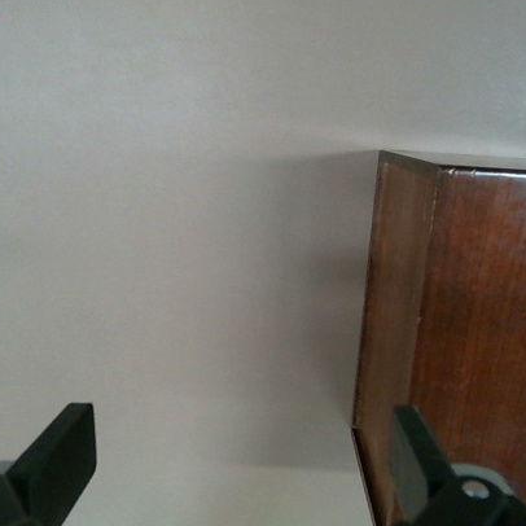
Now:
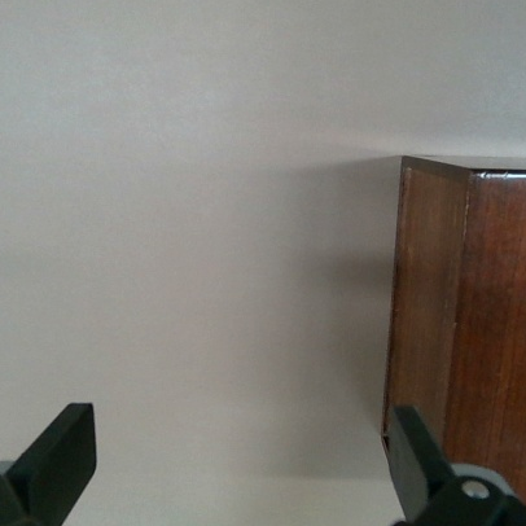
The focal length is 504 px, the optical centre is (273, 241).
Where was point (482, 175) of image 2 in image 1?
[450, 172]
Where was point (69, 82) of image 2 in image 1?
[46, 63]
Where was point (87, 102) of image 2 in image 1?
[64, 85]
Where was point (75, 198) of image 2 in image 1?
[50, 182]
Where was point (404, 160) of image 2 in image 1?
[381, 154]
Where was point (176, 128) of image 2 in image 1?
[154, 115]
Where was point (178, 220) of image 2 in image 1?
[153, 208]
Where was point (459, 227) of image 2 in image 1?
[426, 223]
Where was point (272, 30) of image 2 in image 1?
[254, 19]
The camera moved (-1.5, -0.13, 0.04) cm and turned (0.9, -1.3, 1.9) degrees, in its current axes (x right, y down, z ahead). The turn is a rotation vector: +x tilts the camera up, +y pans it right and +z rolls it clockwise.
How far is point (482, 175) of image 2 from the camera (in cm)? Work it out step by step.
In image 1: (450, 172)
Lens distortion: small
Corrected for the turn = (450, 172) rotated by (-0.9, 1.3, -1.9) degrees = (460, 173)
Disparity in x = 460 - 482 = -22 px
Pixels from centre = 460 - 273 = 187 px
Depth = (focal length * move right - pixels from centre * move ahead) / disparity = (504 * (-1.5) - 187 * 0.04) / (-22) = (-756 - 7.48) / (-22) = -763.48 / (-22) = 34.7 cm
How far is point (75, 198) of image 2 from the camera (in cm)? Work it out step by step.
In image 1: (50, 182)
Lens distortion: small
Corrected for the turn = (50, 182) rotated by (-0.9, 1.3, -1.9) degrees = (62, 198)
Disparity in x = 62 - 75 = -13 px
Pixels from centre = 62 - 273 = -211 px
Depth = (focal length * move right - pixels from centre * move ahead) / disparity = (504 * (-1.5) - (-211) * 0.04) / (-13) = (-756 - (-8.44)) / (-13) = -747.56 / (-13) = 57.5 cm
